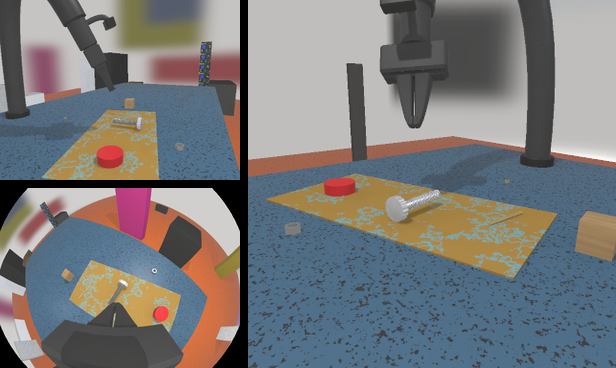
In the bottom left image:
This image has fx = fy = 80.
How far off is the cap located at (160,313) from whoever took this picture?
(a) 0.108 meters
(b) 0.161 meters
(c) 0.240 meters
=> (c)
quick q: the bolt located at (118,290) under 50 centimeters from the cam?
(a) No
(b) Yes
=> (b)
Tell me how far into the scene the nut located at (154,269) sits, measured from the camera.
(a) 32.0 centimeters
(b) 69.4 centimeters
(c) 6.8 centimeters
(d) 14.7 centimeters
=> (a)
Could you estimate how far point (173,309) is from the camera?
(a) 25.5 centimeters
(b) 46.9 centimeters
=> (a)
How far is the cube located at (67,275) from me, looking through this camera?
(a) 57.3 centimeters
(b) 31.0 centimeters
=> (b)
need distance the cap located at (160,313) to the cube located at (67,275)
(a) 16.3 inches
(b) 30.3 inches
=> (a)
